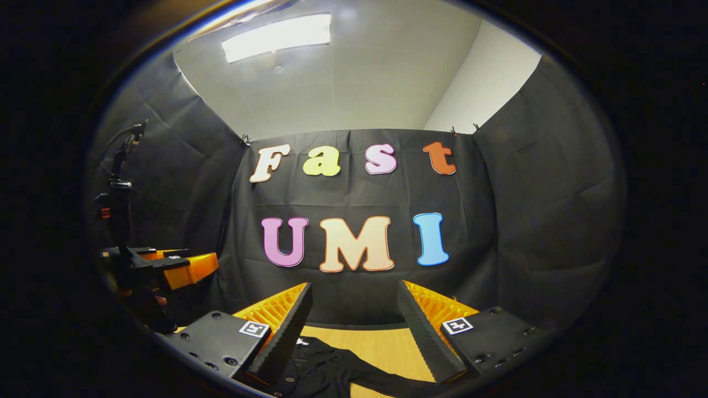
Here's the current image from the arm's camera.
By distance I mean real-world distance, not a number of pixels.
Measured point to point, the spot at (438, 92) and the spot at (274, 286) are 252.9 cm apart.
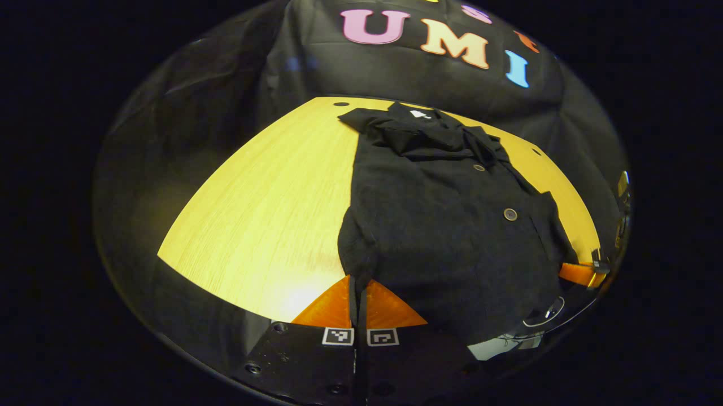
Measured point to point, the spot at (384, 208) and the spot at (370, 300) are 11.1 cm apart.
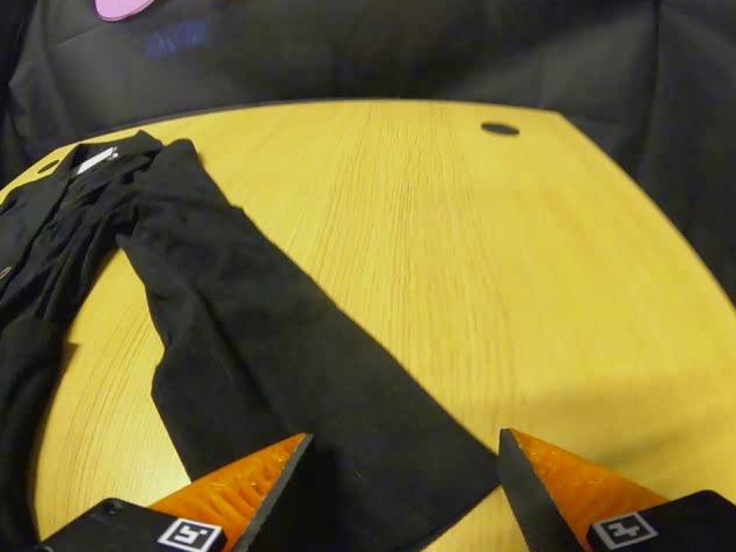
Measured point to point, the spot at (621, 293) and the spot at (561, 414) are 12.0 cm apart.
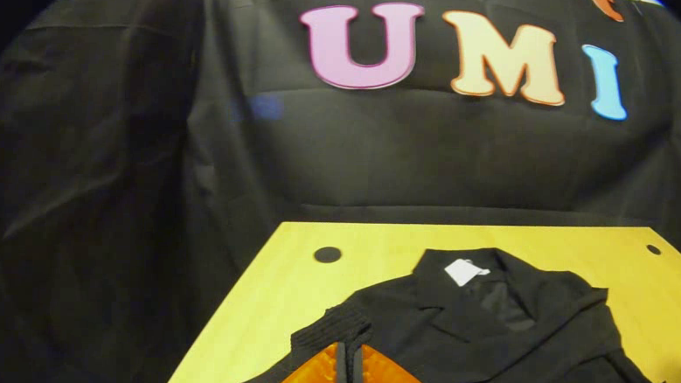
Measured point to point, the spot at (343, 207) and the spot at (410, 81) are 43.8 cm apart.
